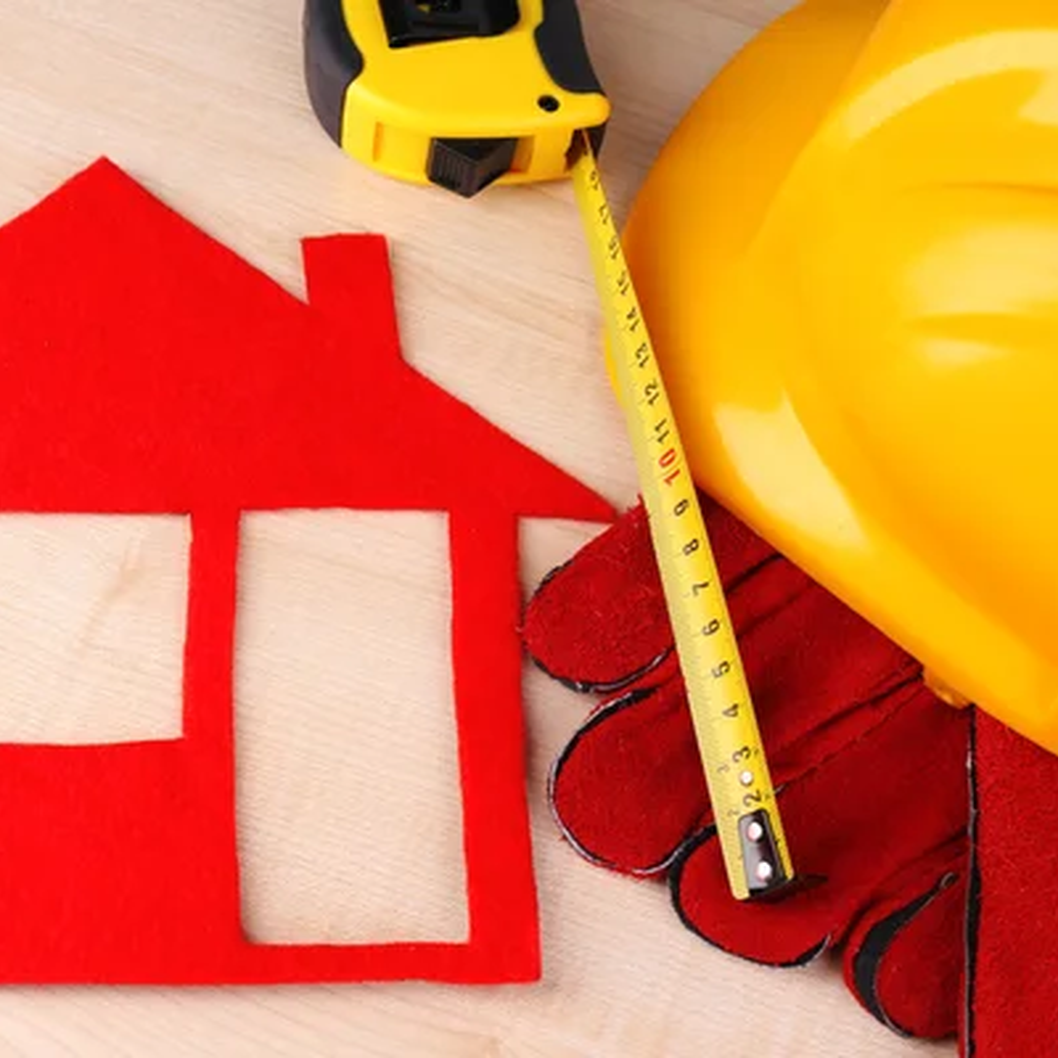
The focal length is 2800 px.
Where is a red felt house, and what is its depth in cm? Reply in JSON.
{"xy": [75, 432], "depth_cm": 69.3}
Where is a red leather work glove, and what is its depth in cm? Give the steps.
Location: (815, 749)
Opposite edges: (572, 564), (958, 1009)
Apparent size = sqrt((958 - 572)**2 + (1009 - 564)**2) = 589 px
Real size ~ 14.0 cm
Depth = focal length * real size / apparent size = 2800 * 14.0 / 589 = 66.6 cm
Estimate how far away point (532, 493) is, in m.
0.70
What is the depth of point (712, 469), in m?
0.68
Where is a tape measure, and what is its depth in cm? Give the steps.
Location: (689, 569)
Opposite edges: (583, 146), (768, 892)
Apparent size = sqrt((768 - 583)**2 + (892 - 146)**2) = 769 px
Real size ~ 18.0 cm
Depth = focal length * real size / apparent size = 2800 * 18.0 / 769 = 65.5 cm
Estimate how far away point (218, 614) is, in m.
0.68
